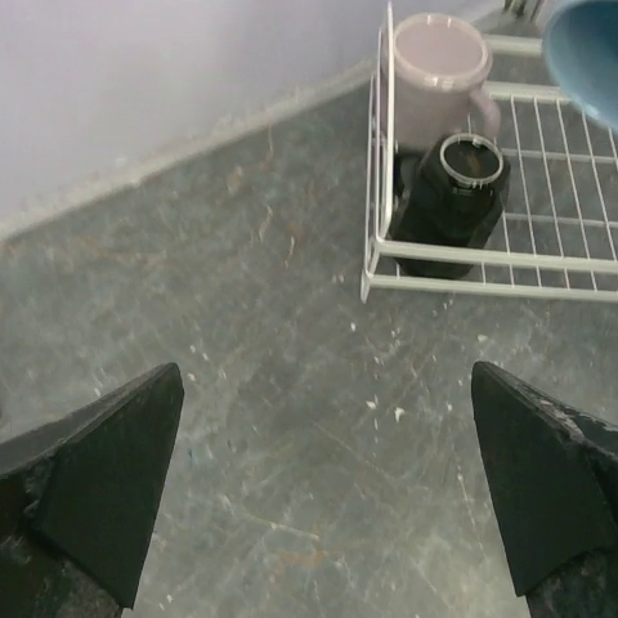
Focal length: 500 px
Q1. from the fingertips, is the pale pink cup at <439, 63> under 30 cm away
True or false?
A1. false

